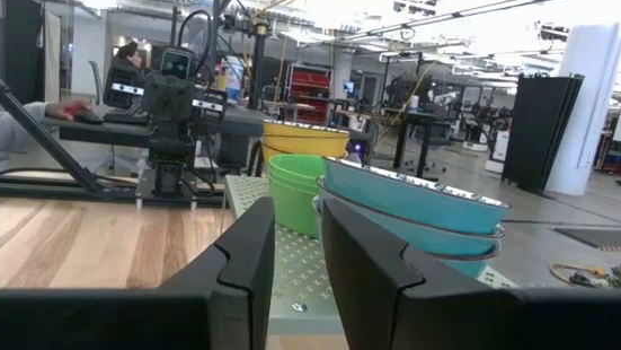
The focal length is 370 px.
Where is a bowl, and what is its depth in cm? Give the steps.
Pixel: (433, 203)
Endpoints: (325, 175), (497, 221)
Size in pixels = sqrt((497 - 325)**2 + (221 - 175)**2) = 178 px
Actual size ~ 10.4 cm
Distance from the camera = focal length * actual size / size in pixels = 370 * 10.4 / 178 = 21.6 cm
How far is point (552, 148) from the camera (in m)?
4.586
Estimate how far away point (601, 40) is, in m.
4.269
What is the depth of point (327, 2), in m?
4.756
